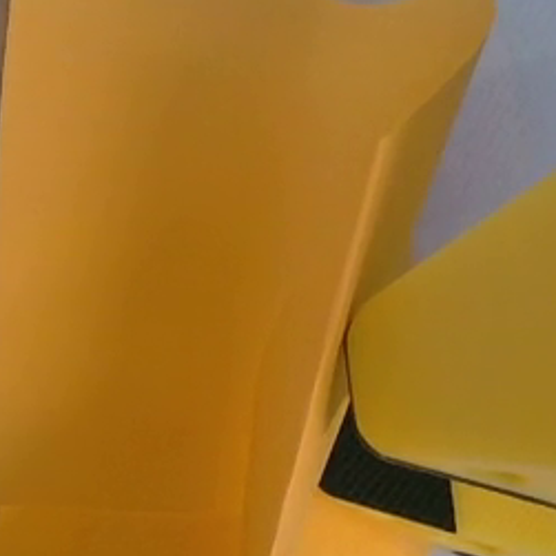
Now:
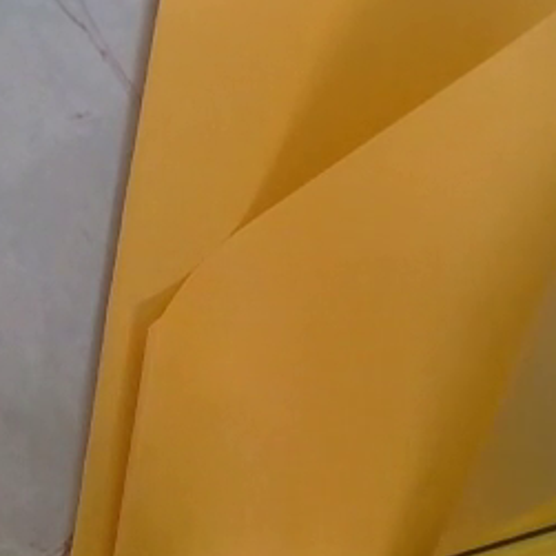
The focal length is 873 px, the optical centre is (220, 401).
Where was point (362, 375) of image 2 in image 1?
[201, 217]
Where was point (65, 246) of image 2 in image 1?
out of view
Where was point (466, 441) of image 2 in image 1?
[302, 290]
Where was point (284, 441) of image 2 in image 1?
[145, 260]
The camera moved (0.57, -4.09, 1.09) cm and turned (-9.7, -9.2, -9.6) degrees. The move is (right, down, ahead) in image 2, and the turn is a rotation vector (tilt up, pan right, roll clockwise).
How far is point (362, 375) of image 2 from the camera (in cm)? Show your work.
Same point in image 1: (201, 217)
Lens distortion: small
Corrected for the turn = (201, 217) rotated by (9.7, 9.2, 9.6) degrees = (391, 64)
Disparity in y = 64 - 375 = -311 px
Pixels from centre = 64 - 401 = -337 px
Depth = (focal length * move down - pixels from centre * move ahead) / disparity = (873 * (-4.09) - (-337) * 1.09) / (-311) = (-3570.57 - (-367.33)) / (-311) = -3203.24 / (-311) = 10.3 cm
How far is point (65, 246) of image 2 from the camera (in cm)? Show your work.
Same point in image 1: out of view, so can't triangulate
Estimated depth: about 8.0 cm
